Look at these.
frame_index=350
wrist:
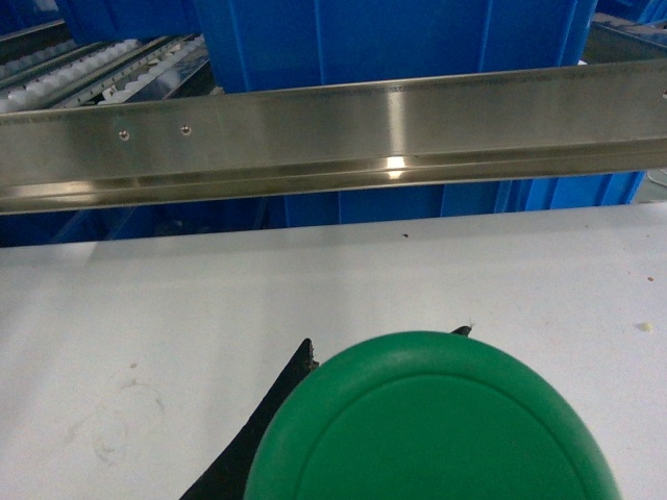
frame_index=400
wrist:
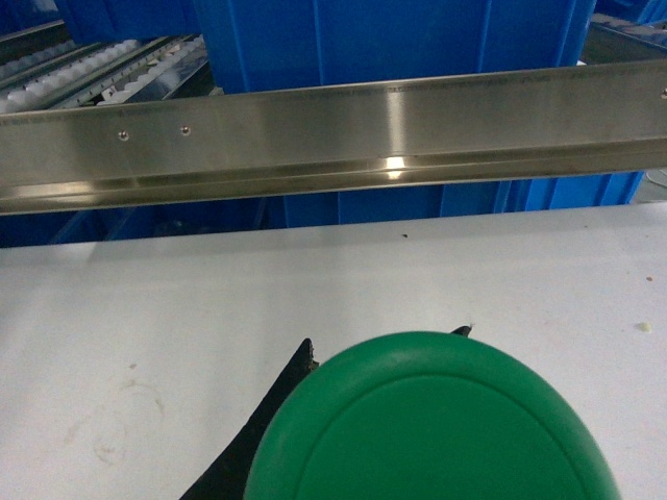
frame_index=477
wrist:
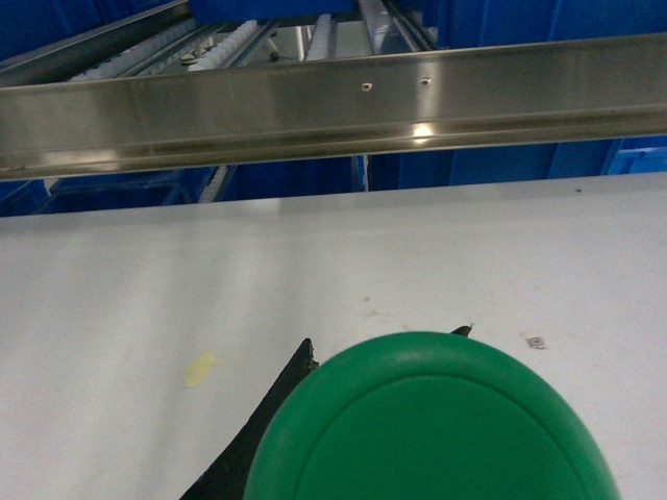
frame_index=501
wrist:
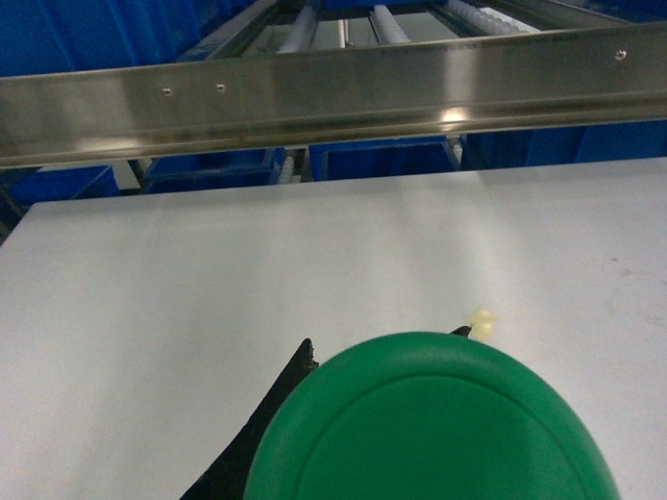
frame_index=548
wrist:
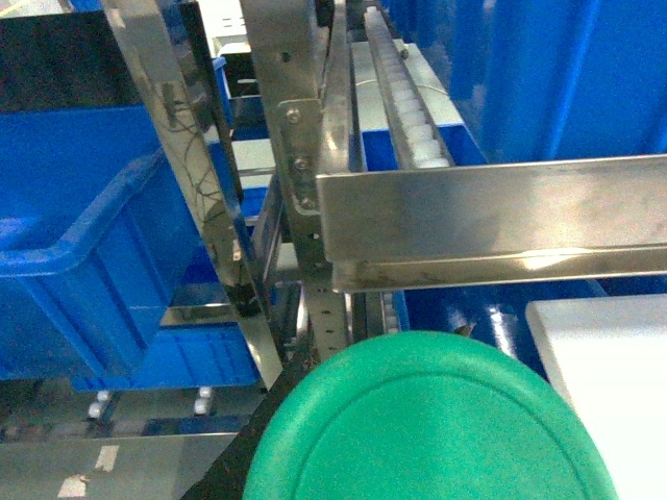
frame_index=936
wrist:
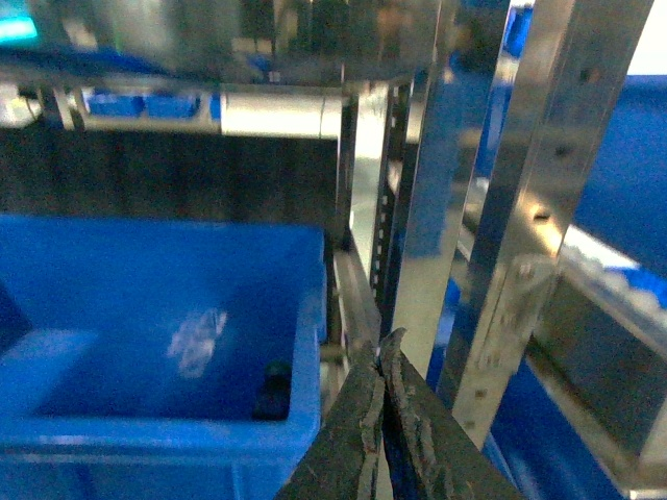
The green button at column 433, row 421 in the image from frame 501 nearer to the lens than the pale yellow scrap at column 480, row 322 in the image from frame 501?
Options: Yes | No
Yes
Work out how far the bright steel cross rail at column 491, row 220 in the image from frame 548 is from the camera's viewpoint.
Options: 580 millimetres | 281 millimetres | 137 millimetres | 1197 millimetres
281 millimetres
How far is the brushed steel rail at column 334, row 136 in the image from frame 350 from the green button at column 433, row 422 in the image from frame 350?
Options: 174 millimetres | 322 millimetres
322 millimetres
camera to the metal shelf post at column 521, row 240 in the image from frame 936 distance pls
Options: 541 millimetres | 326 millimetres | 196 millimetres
326 millimetres
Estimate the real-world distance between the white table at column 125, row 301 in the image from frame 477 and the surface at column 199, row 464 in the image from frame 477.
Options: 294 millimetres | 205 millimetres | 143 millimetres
205 millimetres
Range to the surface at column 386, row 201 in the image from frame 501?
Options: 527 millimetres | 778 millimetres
527 millimetres
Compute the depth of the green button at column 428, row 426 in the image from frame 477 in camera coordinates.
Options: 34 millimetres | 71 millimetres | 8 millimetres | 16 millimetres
71 millimetres
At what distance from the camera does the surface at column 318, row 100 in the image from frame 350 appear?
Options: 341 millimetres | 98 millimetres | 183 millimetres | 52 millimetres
341 millimetres
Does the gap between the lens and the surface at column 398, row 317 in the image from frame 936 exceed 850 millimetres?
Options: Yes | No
No
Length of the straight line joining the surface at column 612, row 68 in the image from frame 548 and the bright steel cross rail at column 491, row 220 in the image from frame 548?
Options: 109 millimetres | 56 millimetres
109 millimetres
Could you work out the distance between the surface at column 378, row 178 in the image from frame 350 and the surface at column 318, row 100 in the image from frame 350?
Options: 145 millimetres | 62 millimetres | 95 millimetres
95 millimetres
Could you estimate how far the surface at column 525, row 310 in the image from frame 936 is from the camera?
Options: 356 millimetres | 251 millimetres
356 millimetres
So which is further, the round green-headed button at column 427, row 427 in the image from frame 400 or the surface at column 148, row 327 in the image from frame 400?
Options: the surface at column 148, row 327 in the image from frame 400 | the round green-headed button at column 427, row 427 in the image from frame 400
the surface at column 148, row 327 in the image from frame 400
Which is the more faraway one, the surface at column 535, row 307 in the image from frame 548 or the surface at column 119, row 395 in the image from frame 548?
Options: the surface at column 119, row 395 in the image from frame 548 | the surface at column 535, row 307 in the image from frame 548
the surface at column 119, row 395 in the image from frame 548
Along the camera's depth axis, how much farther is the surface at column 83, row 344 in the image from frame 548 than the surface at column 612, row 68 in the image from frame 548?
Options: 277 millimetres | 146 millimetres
146 millimetres
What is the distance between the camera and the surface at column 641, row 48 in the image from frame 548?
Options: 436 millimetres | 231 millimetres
231 millimetres
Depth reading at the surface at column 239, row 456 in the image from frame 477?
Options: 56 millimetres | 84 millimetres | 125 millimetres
84 millimetres
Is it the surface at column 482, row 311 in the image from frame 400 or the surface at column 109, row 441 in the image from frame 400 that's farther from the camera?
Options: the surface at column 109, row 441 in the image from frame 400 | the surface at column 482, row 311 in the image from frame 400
the surface at column 482, row 311 in the image from frame 400
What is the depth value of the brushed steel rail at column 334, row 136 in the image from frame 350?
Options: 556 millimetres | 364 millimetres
364 millimetres
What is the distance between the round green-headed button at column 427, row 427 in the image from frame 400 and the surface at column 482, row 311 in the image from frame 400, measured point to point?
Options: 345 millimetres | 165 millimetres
345 millimetres
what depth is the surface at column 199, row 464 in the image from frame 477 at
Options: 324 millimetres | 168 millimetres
324 millimetres
